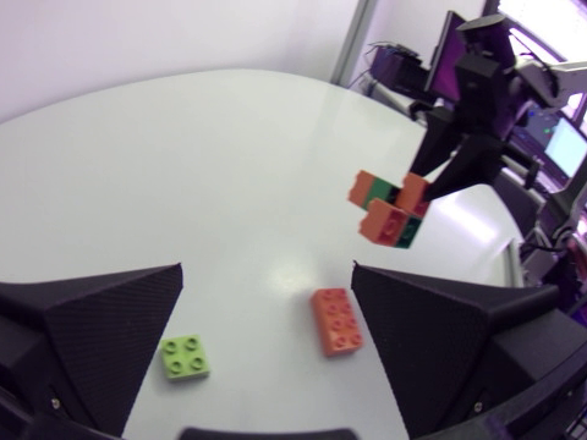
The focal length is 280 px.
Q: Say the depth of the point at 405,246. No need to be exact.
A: 24cm
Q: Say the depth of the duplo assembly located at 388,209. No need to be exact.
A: 22cm
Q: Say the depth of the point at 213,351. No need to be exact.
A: 20cm
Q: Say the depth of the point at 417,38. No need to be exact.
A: 163cm
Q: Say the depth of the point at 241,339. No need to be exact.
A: 22cm
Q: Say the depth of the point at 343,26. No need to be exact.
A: 112cm
